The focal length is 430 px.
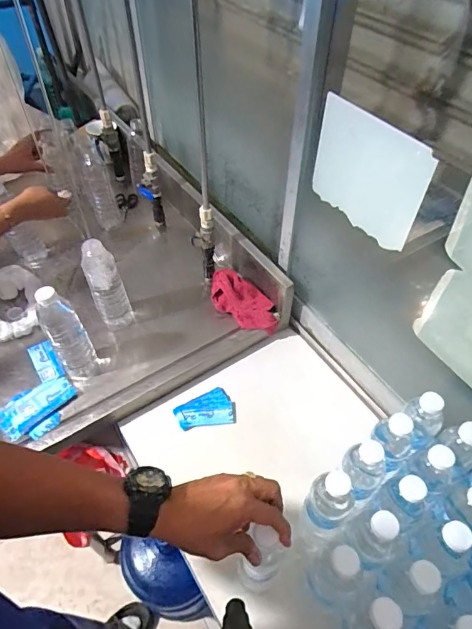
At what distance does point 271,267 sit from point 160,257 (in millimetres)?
336

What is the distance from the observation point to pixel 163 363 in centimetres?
86.5

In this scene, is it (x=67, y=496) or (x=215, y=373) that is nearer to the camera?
(x=67, y=496)

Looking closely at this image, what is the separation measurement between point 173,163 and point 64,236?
13.32 inches

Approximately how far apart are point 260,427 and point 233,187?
0.56 metres

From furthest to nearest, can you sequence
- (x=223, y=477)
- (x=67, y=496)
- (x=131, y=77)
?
(x=131, y=77), (x=223, y=477), (x=67, y=496)

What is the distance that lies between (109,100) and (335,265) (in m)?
0.97

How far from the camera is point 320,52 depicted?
0.60m

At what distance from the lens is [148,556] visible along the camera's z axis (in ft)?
3.51

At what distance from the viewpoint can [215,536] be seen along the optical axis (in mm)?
458

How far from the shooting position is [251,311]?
35.52 inches

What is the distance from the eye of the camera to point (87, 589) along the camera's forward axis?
4.312 feet

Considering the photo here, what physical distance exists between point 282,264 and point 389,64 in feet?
1.34

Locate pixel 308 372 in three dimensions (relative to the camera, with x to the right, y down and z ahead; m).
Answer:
(0.152, 0.121, 0.889)

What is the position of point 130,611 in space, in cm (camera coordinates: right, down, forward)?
(-30.3, 85.7, 126.3)

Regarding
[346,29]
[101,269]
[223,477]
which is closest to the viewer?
[223,477]

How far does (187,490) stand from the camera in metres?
0.48

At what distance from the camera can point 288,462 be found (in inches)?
29.96

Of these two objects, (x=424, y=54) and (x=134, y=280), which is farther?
(x=134, y=280)

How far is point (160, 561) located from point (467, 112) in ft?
3.80

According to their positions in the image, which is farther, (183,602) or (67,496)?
(183,602)

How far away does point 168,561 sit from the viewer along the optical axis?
3.453ft

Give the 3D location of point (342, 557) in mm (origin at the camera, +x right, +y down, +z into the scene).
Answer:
(119, 272, 484)
